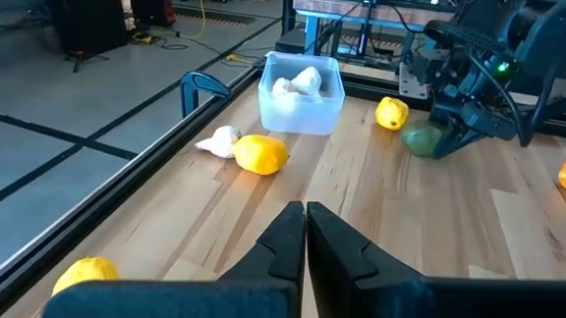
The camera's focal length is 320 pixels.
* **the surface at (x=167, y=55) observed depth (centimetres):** 327.3
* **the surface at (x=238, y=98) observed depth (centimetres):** 57.3
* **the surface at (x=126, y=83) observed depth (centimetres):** 266.0
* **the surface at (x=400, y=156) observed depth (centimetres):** 46.2
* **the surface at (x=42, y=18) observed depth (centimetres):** 303.1
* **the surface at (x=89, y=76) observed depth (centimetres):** 273.7
